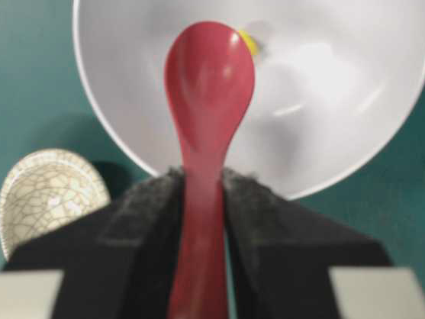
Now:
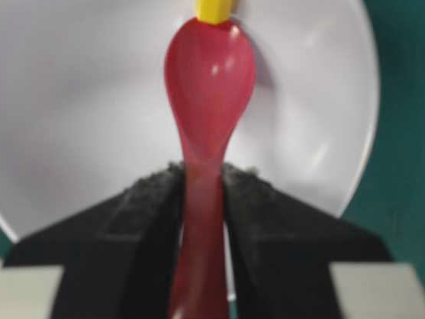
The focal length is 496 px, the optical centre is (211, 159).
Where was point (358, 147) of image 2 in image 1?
[410, 84]
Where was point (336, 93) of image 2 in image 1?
[396, 37]
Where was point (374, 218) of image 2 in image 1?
[410, 162]
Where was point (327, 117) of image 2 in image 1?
[384, 58]
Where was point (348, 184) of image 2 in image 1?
[397, 116]
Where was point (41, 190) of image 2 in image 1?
[128, 96]
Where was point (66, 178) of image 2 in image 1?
[147, 90]
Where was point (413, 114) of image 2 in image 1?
out of view
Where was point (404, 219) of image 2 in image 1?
out of view
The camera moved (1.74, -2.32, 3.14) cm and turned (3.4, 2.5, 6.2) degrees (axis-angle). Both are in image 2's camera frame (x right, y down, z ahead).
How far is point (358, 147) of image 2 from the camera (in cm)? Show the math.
Same point in image 1: (410, 84)
Lens distortion: small
Corrected for the turn = (410, 84) rotated by (-3.4, -2.5, -6.2) degrees = (376, 95)
Shift in y = 95 - 147 = -52 px
Pixels from centre = 95 - 159 = -64 px
Depth = (focal length · move down - pixels from centre · move ahead) / shift = (496 · (-2.32) - (-64) · 3.14) / (-52) = (-1150.72 - (-200.96)) / (-52) = -949.76 / (-52) = 18.3 cm
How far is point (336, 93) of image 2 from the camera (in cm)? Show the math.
Same point in image 1: (396, 37)
Lens distortion: small
Corrected for the turn = (396, 37) rotated by (-3.4, -2.5, -6.2) degrees = (357, 52)
Shift in y = 52 - 93 = -41 px
Pixels from centre = 52 - 159 = -107 px
Depth = (focal length · move down - pixels from centre · move ahead) / shift = (496 · (-2.32) - (-107) · 3.14) / (-41) = (-1150.72 - (-335.98)) / (-41) = -814.74 / (-41) = 19.9 cm
